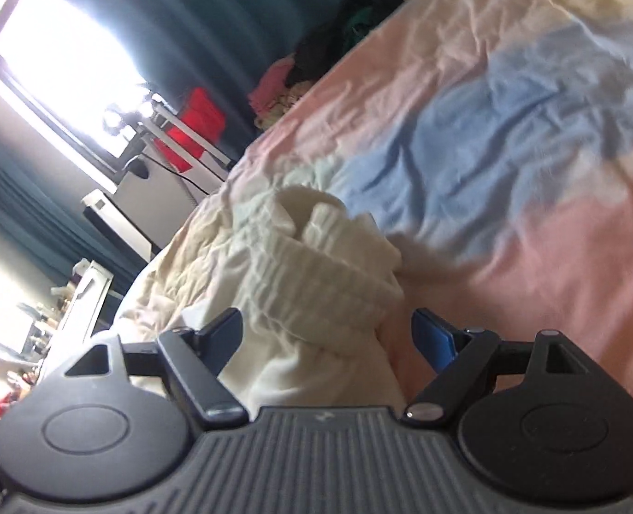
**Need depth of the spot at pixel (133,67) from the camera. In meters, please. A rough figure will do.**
Close to 1.29 meters.

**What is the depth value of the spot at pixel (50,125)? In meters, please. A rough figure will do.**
1.45 meters, roughly.

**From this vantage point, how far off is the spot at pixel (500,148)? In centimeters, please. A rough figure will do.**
24 centimeters.

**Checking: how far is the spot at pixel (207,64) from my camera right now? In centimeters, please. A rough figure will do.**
Around 136 centimeters.

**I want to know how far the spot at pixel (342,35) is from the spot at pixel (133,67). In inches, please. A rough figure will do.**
It's about 40 inches.

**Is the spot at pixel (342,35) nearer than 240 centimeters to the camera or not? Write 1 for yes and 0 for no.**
1

